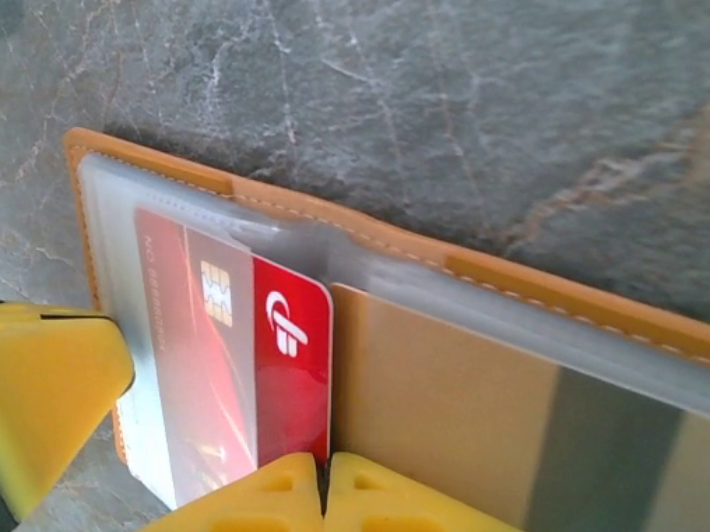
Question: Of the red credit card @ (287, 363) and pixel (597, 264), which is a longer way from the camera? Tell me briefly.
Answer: The red credit card @ (287, 363) lies farther out.

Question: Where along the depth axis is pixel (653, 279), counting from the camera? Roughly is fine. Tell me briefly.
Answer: 0.06 meters from the camera.

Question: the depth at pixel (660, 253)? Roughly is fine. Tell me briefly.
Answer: Roughly 0.06 meters from the viewpoint.

